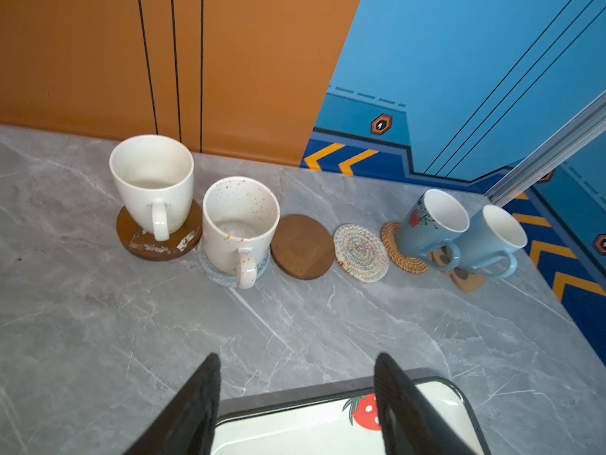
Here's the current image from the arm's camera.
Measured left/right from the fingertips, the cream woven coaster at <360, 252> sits 111 mm right.
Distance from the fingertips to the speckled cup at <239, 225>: 315 mm.
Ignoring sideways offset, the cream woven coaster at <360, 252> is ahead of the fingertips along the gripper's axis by 312 mm.
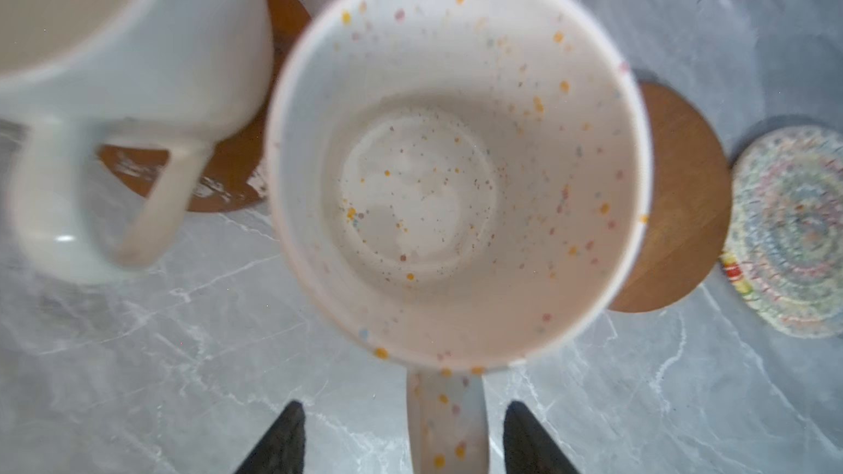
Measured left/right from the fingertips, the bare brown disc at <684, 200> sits 143 mm right.
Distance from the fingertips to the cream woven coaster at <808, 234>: 245 mm.
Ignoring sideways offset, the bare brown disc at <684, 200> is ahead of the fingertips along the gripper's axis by 106 mm.
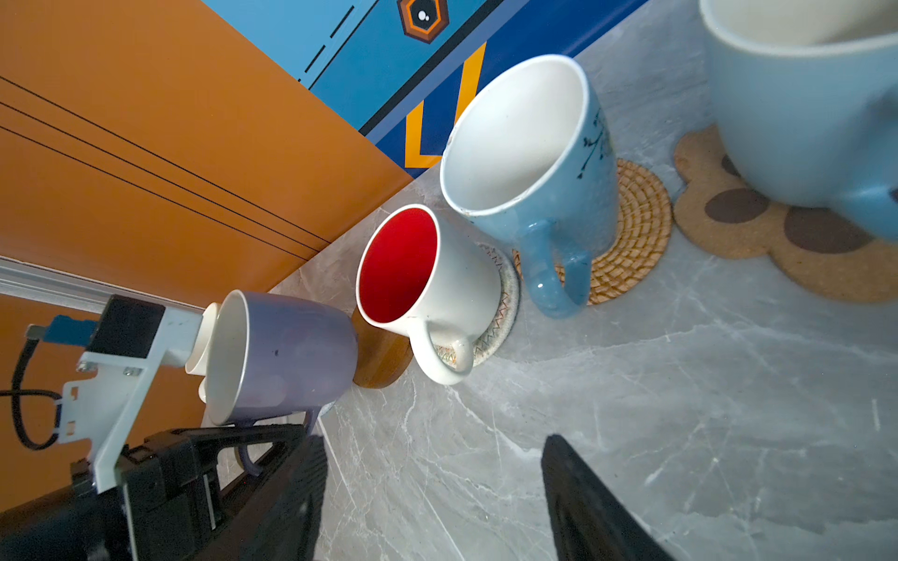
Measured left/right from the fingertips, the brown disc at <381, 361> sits 53 mm left.
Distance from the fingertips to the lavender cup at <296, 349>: 166 mm.
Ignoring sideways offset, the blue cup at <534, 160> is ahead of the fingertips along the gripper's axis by 151 mm.
